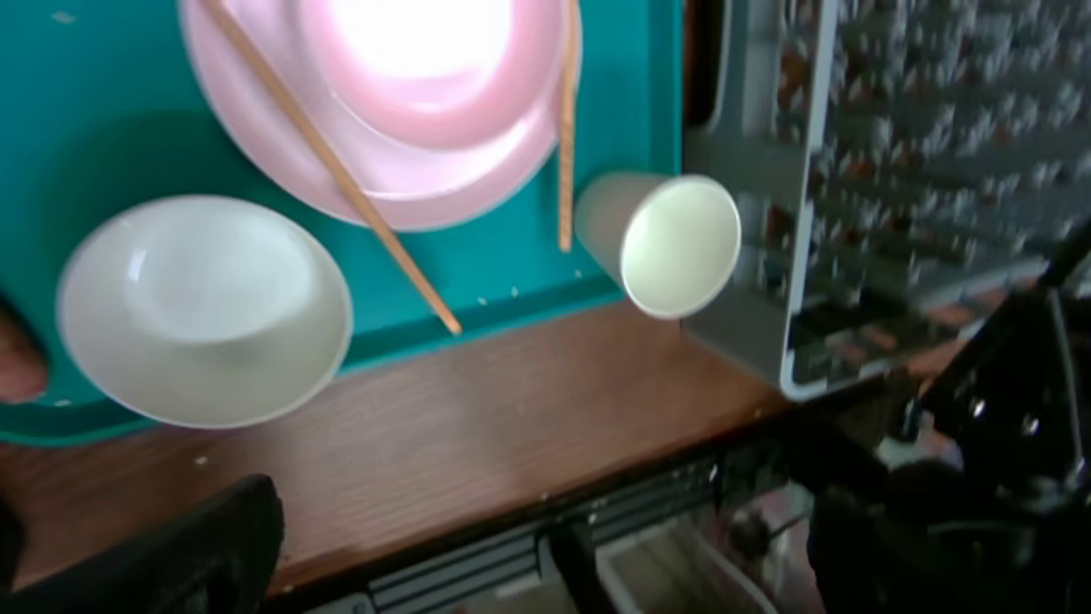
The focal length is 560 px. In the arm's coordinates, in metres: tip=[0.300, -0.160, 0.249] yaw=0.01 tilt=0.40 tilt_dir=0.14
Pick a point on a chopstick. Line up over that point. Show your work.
Chopstick: pixel (232, 31)
Going straight down, the gripper lands at: (380, 213)
Gap right in the image: about -0.053 m
Gap up in the image: about 0.085 m
Image right, in the arm's axes = (cos(yaw), sin(yaw)) = (cos(0.01), sin(0.01)) = (1.000, 0.010)
Image up, in the arm's axes = (-sin(yaw), cos(yaw)) = (-0.010, 1.000)
Move = gap right * image right + gap up * image up = -0.053 * (1.000, 0.010) + 0.085 * (-0.010, 1.000) = (-0.054, 0.084) m
Target = tip + move = (0.300, -0.160) + (-0.054, 0.084) = (0.246, -0.076) m
Distance to move = sqrt((-0.054)^2 + 0.084^2) = 0.100 m
Lined up to begin with (within 0.02 m)? 0.100 >= 0.02, so no
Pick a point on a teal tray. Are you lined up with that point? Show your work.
Teal tray: pixel (115, 142)
Going straight down, the gripper lands at: (380, 213)
Gap right in the image: about -0.114 m
Gap up in the image: about 0.037 m
Image right, in the arm's axes = (cos(yaw), sin(yaw)) = (cos(0.01), sin(0.01)) = (1.000, 0.010)
Image up, in the arm's axes = (-sin(yaw), cos(yaw)) = (-0.010, 1.000)
Move = gap right * image right + gap up * image up = -0.114 * (1.000, 0.010) + 0.037 * (-0.010, 1.000) = (-0.114, 0.036) m
Target = tip + move = (0.300, -0.160) + (-0.114, 0.036) = (0.186, -0.124) m
Distance to move = sqrt((-0.114)^2 + 0.036^2) = 0.120 m
Lined up (within 0.02 m)? 0.120 >= 0.02, so no
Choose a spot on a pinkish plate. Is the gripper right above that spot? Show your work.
Pinkish plate: pixel (433, 188)
Going straight down, the gripper lands at: (380, 213)
Gap right in the image: about 0.033 m
Gap up in the image: about 0.007 m
Image right, in the arm's axes = (cos(yaw), sin(yaw)) = (cos(0.01), sin(0.01)) = (1.000, 0.010)
Image up, in the arm's axes = (-sin(yaw), cos(yaw)) = (-0.010, 1.000)
Move = gap right * image right + gap up * image up = 0.033 * (1.000, 0.010) + 0.007 * (-0.010, 1.000) = (0.033, 0.007) m
Target = tip + move = (0.300, -0.160) + (0.033, 0.007) = (0.333, -0.153) m
Distance to move = sqrt(0.033^2 + 0.007^2) = 0.034 m
Lined up (within 0.02 m)? 0.034 >= 0.02, so no
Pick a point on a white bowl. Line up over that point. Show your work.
White bowl: pixel (207, 304)
Going straight down, the gripper lands at: (380, 213)
Gap right in the image: about -0.089 m
Gap up in the image: about -0.042 m
Image right, in the arm's axes = (cos(yaw), sin(yaw)) = (cos(0.01), sin(0.01)) = (1.000, 0.010)
Image up, in the arm's axes = (-sin(yaw), cos(yaw)) = (-0.010, 1.000)
Move = gap right * image right + gap up * image up = -0.089 * (1.000, 0.010) + (-0.042) * (-0.010, 1.000) = (-0.089, -0.043) m
Target = tip + move = (0.300, -0.160) + (-0.089, -0.043) = (0.211, -0.203) m
Distance to move = sqrt((-0.089)^2 + (-0.043)^2) = 0.099 m
Lined up to begin with (within 0.02 m)? 0.099 >= 0.02, so no
